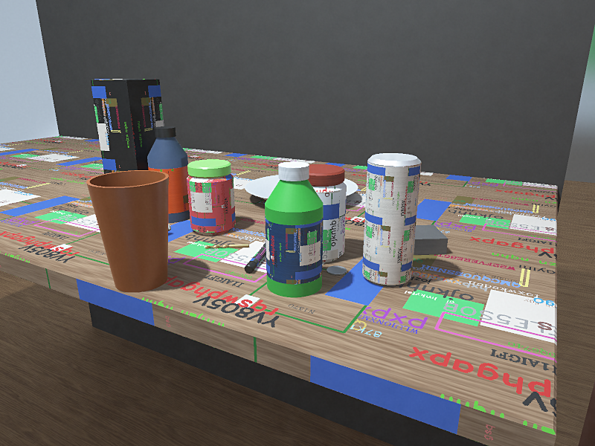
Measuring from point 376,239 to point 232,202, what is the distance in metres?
0.244

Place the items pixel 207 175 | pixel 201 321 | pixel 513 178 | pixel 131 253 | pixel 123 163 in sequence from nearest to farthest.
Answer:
1. pixel 201 321
2. pixel 131 253
3. pixel 207 175
4. pixel 123 163
5. pixel 513 178

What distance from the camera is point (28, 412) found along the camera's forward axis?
1.398 metres

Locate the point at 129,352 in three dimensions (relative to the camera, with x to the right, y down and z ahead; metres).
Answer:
(-0.640, 0.495, 1.693)

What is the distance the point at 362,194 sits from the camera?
824 mm

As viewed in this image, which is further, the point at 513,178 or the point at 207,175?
the point at 513,178

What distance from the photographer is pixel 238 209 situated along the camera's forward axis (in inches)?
28.85

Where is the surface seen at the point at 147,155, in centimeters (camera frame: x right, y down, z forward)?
(-22.9, -10.3, 67.8)

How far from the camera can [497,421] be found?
29.6 centimetres

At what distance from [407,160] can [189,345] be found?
1358 millimetres

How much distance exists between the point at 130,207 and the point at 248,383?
120.7 centimetres

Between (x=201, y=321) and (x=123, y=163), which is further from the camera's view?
(x=123, y=163)

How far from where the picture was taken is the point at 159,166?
0.643 metres

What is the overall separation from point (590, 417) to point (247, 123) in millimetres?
1053

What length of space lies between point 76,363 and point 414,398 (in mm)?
1636

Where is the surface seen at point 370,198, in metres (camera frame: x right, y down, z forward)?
(0.074, -0.024, 0.449)

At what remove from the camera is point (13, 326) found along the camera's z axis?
1869 mm

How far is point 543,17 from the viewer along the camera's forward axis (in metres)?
0.817

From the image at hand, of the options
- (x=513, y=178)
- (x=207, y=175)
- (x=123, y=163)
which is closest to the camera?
(x=207, y=175)

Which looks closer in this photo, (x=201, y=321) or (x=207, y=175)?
(x=201, y=321)

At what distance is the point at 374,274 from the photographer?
46.7 cm

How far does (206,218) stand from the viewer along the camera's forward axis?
605 mm

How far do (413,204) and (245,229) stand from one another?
10.95 inches
